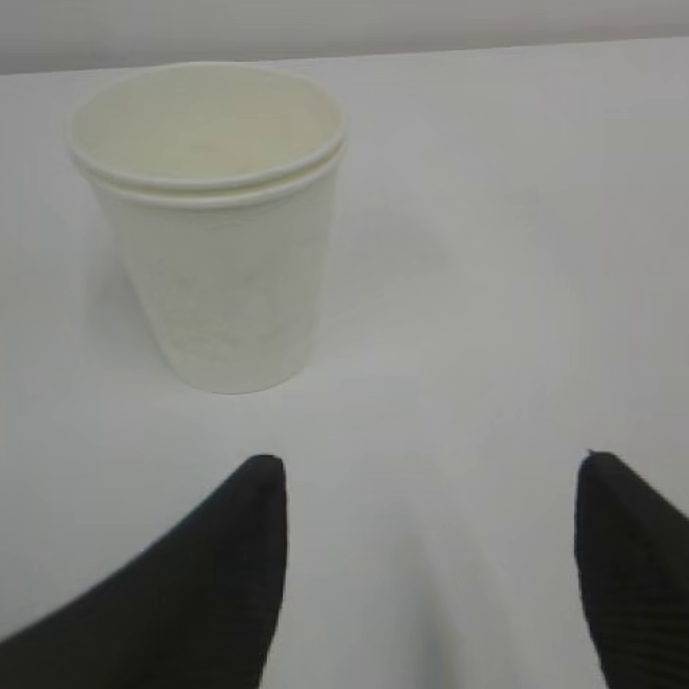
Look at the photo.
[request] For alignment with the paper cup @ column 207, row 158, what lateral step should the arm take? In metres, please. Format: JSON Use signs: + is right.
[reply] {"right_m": -0.072}
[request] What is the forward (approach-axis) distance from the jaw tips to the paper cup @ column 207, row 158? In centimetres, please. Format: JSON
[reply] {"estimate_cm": 13.3}
